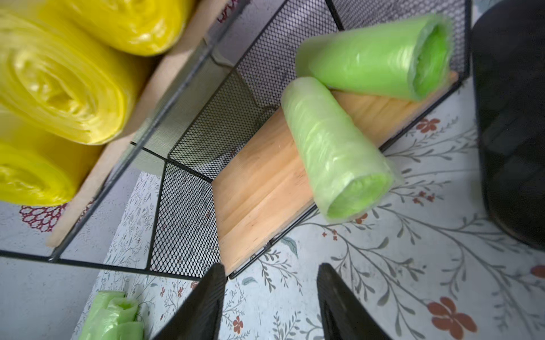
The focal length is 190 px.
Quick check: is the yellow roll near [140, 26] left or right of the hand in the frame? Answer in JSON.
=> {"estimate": "left"}
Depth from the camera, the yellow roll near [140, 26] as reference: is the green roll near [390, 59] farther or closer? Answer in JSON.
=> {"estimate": "farther"}
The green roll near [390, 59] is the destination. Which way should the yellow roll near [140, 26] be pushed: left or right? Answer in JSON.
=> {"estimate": "right"}
